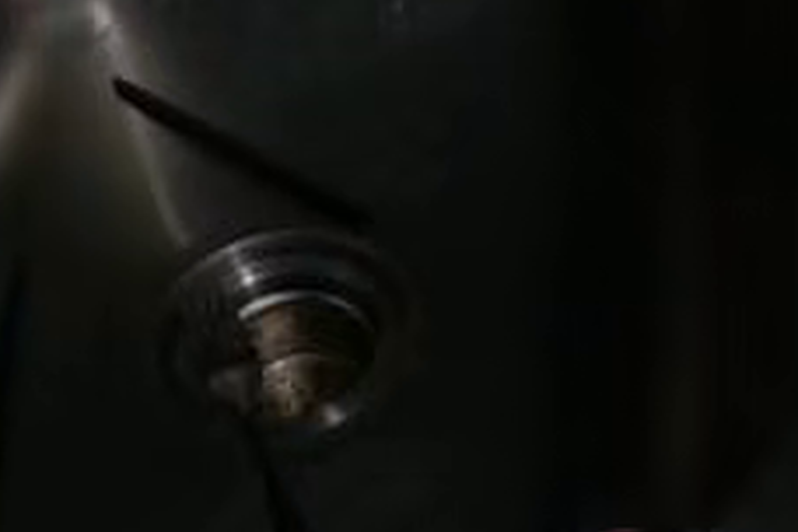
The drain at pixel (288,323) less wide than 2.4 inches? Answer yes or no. no
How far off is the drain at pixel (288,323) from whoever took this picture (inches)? 22.2 inches
